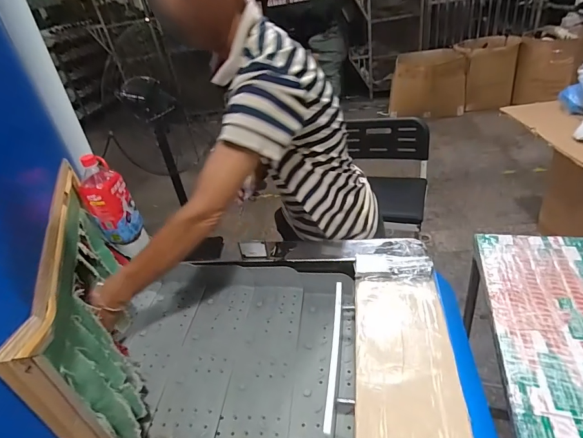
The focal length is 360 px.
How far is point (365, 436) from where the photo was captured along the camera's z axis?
0.525 metres

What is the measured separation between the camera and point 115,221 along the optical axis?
0.860 m

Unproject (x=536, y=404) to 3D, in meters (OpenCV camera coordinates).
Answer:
(0.405, 0.305, 0.603)

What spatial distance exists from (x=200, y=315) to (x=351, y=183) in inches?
19.12

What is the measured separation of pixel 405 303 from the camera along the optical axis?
71.3cm

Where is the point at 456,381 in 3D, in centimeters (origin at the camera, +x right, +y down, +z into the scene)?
(25.9, 25.5, 57.4)

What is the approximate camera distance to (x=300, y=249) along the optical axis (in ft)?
3.022

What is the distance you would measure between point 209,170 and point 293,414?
17.63 inches

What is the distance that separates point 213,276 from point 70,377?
433mm

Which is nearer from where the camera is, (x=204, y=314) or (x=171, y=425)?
(x=171, y=425)

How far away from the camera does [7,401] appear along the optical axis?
1.258 ft

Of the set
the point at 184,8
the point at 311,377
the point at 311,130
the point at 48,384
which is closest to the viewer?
the point at 48,384

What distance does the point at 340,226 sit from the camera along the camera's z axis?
0.943 m

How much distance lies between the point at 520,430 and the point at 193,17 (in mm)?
860

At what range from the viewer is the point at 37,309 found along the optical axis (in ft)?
1.379

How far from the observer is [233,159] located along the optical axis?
2.140 feet

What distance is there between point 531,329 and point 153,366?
2.471 feet

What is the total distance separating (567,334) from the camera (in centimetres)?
69.8

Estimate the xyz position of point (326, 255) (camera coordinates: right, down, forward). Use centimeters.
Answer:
(8.3, 8.8, 88.1)

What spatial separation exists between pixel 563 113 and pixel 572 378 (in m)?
1.600

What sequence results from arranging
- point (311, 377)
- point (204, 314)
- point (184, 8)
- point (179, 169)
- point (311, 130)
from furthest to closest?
1. point (179, 169)
2. point (204, 314)
3. point (311, 130)
4. point (311, 377)
5. point (184, 8)

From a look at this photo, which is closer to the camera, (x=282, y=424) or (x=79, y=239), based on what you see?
(x=282, y=424)

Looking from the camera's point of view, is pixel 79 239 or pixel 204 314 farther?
pixel 204 314
